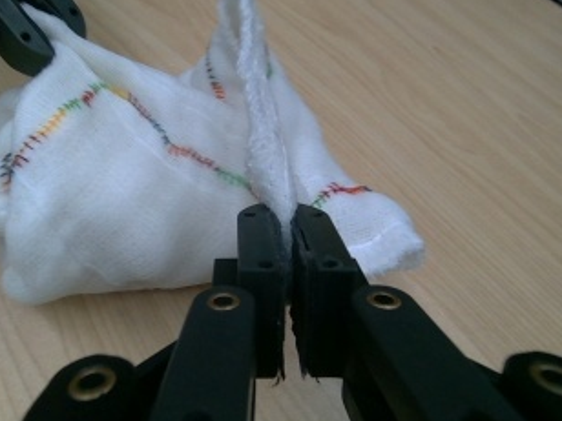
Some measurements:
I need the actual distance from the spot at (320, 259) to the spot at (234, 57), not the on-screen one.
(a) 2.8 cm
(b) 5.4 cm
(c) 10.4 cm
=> (c) 10.4 cm
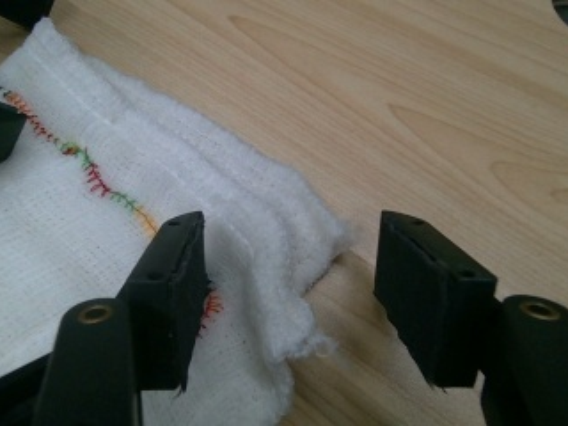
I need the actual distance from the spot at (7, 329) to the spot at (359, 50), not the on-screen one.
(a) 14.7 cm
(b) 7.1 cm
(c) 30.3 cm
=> (a) 14.7 cm
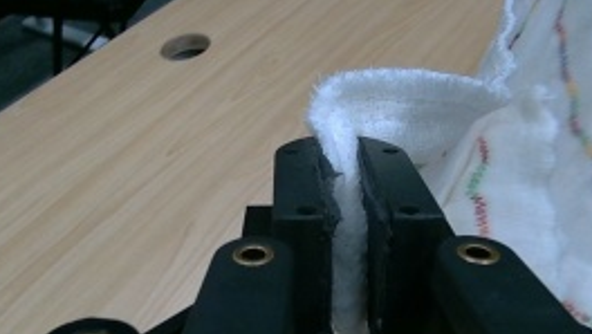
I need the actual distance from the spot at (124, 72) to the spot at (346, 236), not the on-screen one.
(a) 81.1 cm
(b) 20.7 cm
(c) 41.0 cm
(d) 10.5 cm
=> (c) 41.0 cm
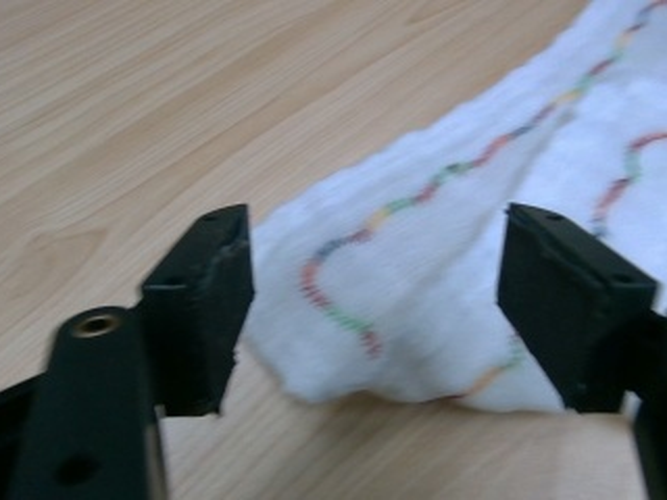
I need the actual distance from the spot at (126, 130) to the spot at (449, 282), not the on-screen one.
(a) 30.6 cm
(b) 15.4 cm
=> (b) 15.4 cm
